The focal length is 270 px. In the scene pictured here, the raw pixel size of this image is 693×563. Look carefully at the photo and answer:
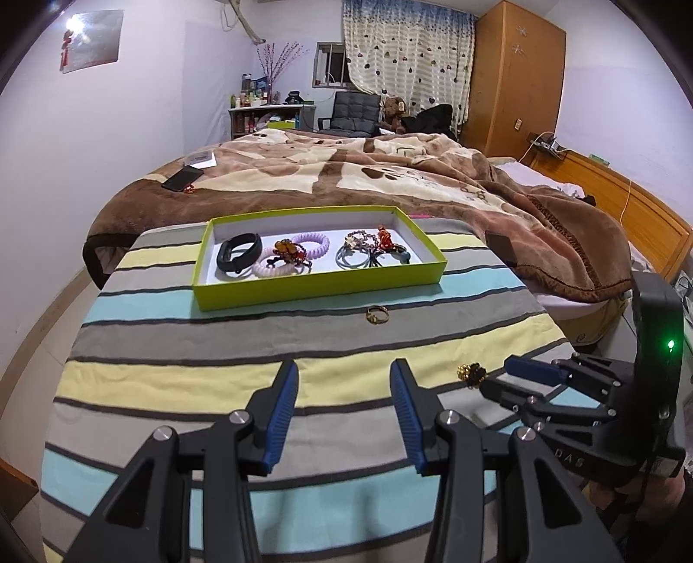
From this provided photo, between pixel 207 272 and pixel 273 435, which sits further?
pixel 207 272

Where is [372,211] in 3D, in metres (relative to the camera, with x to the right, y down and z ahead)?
(0.045, -0.130, 0.387)

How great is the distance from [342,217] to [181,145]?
1.884 metres

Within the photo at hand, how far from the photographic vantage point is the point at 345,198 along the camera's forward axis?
2.116 ft

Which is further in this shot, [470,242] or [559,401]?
[470,242]

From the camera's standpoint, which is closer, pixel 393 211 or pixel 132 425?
pixel 132 425

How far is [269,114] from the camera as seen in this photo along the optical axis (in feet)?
6.592

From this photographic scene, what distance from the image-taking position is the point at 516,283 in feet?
1.067

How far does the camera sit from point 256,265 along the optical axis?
0.942ft

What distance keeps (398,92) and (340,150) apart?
1.656 m

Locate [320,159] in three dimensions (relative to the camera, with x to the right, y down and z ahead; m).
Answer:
(-0.084, -0.513, 0.890)

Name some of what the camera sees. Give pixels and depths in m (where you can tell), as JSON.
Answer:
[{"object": "gold ring", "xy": [377, 314]}, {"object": "lime-green box", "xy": [321, 291], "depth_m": 0.266}, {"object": "black-and-gold bell trinket", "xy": [472, 373], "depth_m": 0.204}, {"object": "phone", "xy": [182, 179], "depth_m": 0.667}, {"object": "wardrobe", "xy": [511, 78]}, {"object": "brown blanket", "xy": [347, 173], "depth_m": 0.808}]

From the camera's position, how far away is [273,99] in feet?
6.789

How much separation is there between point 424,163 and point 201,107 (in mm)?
1815

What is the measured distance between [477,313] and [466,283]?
0.192 ft

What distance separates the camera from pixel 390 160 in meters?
1.025

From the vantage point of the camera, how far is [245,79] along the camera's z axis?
1.835 meters

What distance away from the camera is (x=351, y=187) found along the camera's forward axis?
73.2cm
